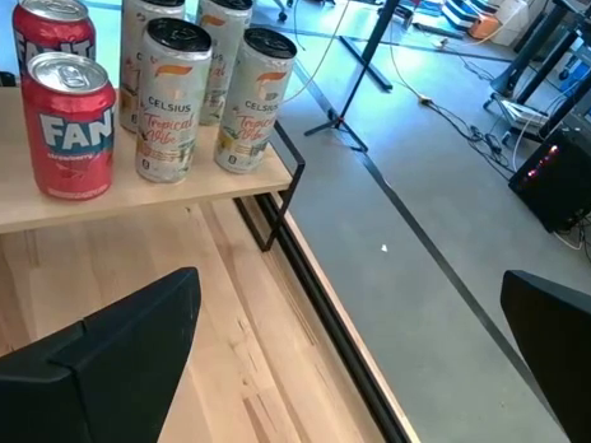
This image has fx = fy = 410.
If the image's left-right axis were kept as is, which side of the dark-topped can @ [268, 50] would the red can @ [52, 24] be on: left or right?
=> left
If a vertical line swept across the image from right to left, which would it hit last: the red can @ [52, 24] or the dark-topped can @ [268, 50]?
=> the red can
